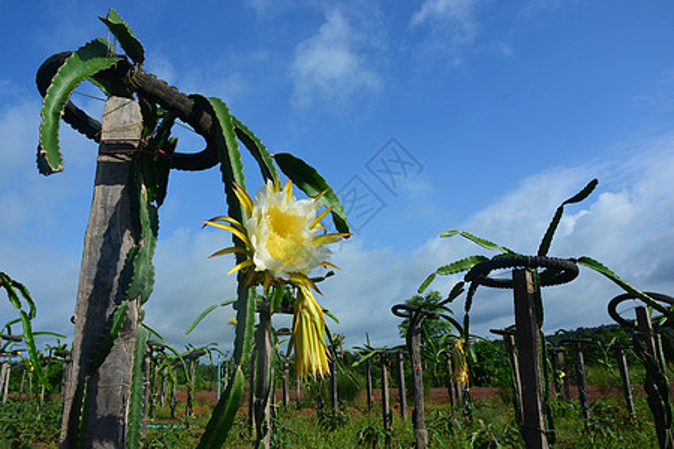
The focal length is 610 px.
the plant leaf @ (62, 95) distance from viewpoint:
188.6 cm.
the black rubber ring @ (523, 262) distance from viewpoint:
257.9 cm.
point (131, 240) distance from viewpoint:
212.2 cm.
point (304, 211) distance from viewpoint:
169.4 cm.
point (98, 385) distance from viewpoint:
199.2 cm.
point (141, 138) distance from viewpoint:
223.7 cm.
